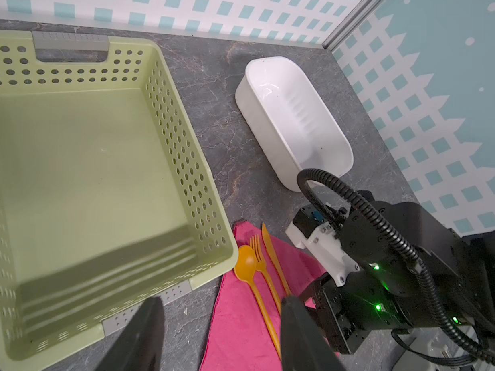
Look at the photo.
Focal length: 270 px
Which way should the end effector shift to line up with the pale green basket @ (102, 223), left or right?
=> Left
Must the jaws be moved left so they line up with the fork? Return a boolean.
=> False
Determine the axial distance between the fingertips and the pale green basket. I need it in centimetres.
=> 19.4cm
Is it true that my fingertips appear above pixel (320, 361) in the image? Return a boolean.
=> True
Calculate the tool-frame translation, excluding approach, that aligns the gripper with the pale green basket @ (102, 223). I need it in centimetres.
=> 13.8cm left; 11.9cm down
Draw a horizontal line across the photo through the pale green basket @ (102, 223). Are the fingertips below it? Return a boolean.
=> True
